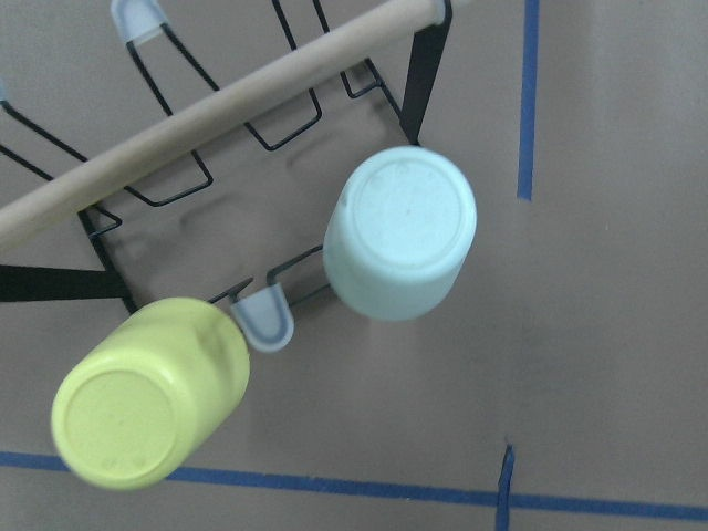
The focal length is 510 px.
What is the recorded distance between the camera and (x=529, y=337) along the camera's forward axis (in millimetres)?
361

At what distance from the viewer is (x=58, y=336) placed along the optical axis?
0.365 meters

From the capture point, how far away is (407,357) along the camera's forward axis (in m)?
0.362

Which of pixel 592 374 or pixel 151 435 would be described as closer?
pixel 151 435

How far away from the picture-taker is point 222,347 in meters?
0.256

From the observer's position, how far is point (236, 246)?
1.195 feet

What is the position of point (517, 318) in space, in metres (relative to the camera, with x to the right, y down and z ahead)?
(0.114, 0.035, 0.361)

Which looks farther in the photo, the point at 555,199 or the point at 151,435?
the point at 555,199

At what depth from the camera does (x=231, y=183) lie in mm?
366

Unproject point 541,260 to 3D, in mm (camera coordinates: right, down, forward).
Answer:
(132, -6, 362)

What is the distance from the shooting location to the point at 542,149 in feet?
1.196

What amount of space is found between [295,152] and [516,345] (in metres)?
0.207

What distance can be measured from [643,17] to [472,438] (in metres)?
0.324

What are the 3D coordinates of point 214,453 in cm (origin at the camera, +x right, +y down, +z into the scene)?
(-9.9, 13.0, 36.1)

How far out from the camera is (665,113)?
1.194 feet

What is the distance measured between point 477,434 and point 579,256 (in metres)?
0.144

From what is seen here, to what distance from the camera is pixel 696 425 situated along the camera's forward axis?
0.357 m

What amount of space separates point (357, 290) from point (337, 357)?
142mm

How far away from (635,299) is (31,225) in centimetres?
36.2

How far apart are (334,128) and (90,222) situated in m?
0.185

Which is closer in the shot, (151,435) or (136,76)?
(151,435)
